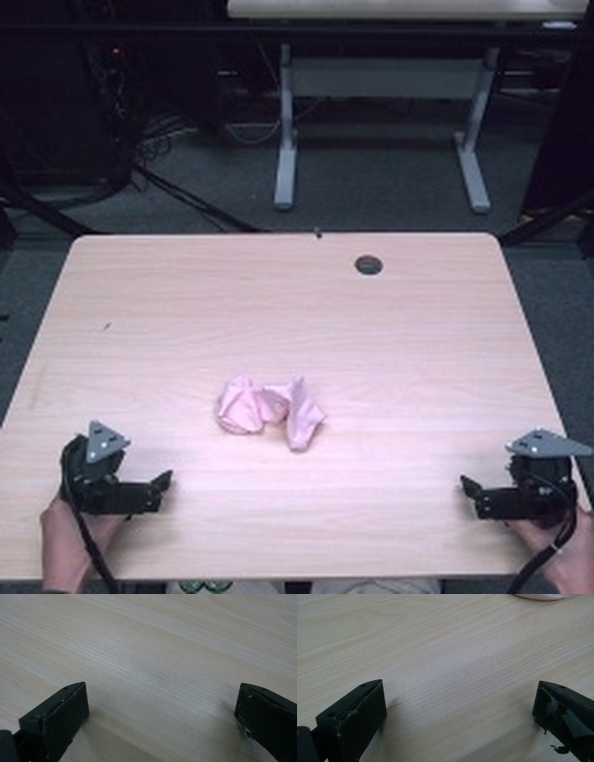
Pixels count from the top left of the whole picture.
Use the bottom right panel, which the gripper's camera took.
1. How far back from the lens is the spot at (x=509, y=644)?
0.119 meters
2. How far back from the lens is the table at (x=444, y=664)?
0.112 meters
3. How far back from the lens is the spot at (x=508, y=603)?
0.140 meters
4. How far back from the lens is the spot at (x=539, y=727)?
0.091 meters
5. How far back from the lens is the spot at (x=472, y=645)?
0.119 meters
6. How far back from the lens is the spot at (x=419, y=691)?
0.103 meters
